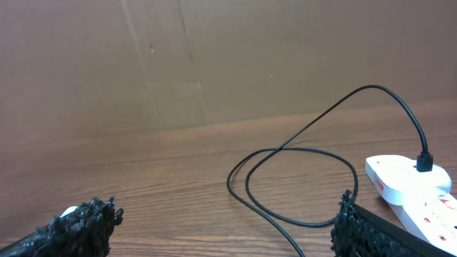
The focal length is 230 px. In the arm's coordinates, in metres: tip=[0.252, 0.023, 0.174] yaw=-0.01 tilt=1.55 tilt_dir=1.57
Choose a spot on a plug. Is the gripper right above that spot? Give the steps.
Plug: pixel (424, 163)
Spot straight below the gripper: below the image
Offset right in the image ~ 0.208 m
Offset up in the image ~ 0.149 m
Image right, in the arm's axes = (cos(yaw), sin(yaw)) = (cos(-0.01), sin(-0.01)) = (1.000, -0.010)
Image up, in the arm's axes = (-sin(yaw), cos(yaw)) = (0.010, 1.000)
Move = offset right * image right + offset up * image up = 0.208 * (1.000, -0.010) + 0.149 * (0.010, 1.000) = (0.209, 0.147) m
Goal = tip + move = (0.252, 0.023) + (0.209, 0.147) = (0.461, 0.170) m
Length of the move = sqrt(0.209**2 + 0.147**2) = 0.256 m
Lined up (within 0.02 m)? 0.256 >= 0.02, so no
